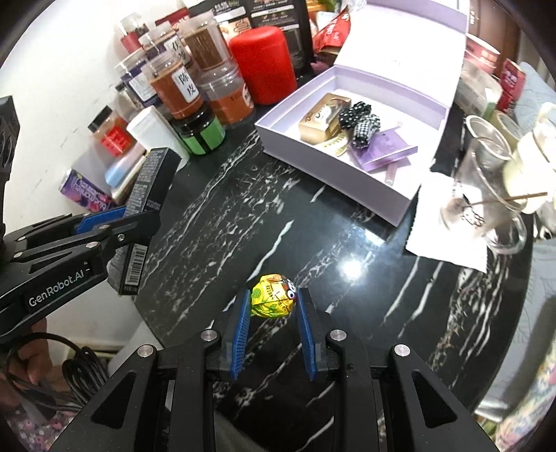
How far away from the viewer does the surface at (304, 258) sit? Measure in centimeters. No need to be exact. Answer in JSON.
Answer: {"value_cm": 24}
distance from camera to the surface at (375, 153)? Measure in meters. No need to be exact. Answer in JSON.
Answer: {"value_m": 0.24}
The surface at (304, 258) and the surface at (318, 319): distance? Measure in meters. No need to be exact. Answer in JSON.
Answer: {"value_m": 0.15}
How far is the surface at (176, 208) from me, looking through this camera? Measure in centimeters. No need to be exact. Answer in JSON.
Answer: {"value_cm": 32}
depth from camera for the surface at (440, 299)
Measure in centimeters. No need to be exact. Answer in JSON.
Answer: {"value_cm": 18}
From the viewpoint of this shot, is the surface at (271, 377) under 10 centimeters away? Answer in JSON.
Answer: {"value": false}
